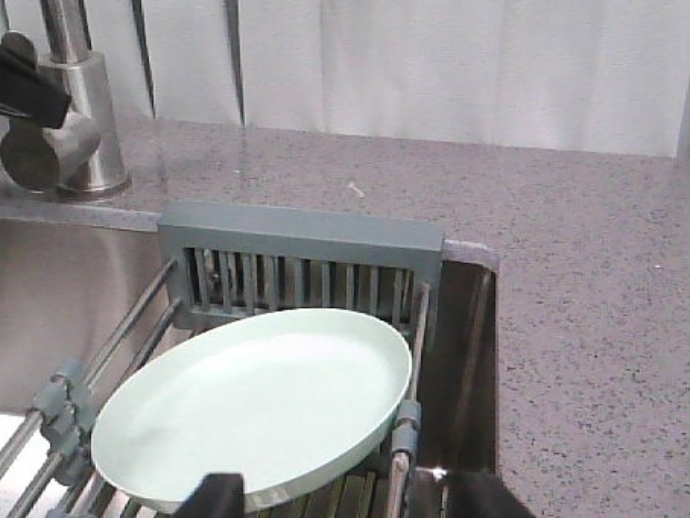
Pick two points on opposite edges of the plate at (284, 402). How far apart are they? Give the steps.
True size ~ 17.5 cm
Endpoints: (95, 466), (411, 361)
Size in the image = sqrt((411 - 95)**2 + (466 - 361)**2) = 333 px
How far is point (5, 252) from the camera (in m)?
0.563
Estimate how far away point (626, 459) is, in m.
0.335
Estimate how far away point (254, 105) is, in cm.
65.6
